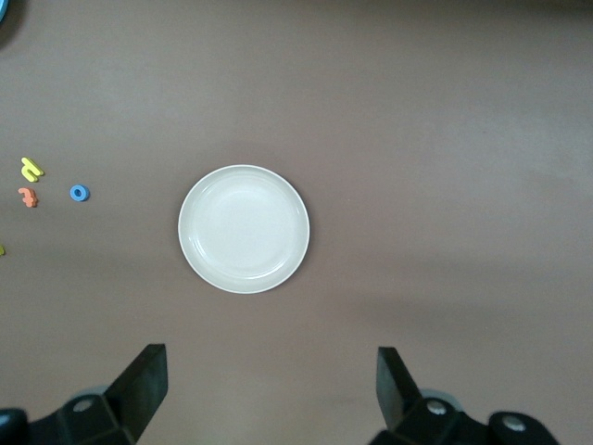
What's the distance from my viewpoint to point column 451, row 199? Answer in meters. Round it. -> 0.55 m
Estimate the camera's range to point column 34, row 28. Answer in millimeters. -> 520 mm
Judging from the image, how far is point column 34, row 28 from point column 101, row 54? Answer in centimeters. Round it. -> 10 cm
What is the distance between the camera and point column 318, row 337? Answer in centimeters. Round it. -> 59 cm
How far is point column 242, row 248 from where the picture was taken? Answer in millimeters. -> 564 mm
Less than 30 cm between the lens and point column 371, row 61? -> no
